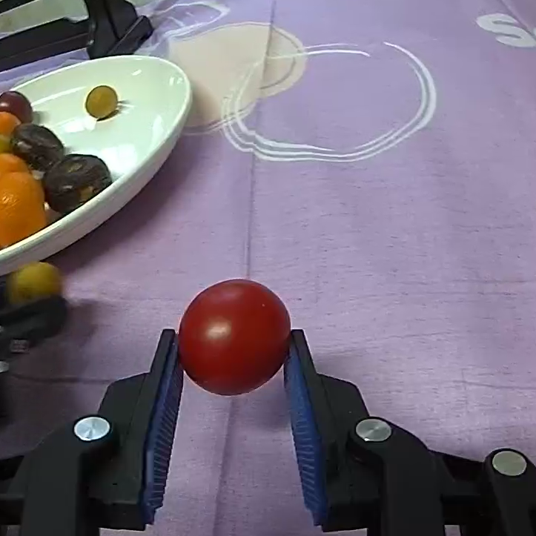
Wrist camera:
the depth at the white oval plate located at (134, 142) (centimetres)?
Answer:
about 31.1 centimetres
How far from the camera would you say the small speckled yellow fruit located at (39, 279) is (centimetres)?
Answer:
about 18.9 centimetres
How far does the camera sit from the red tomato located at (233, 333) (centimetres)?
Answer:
about 10.6 centimetres
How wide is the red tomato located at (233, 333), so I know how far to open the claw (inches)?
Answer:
about 1.1 inches
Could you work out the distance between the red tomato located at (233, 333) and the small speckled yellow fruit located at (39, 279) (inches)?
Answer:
about 4.7 inches
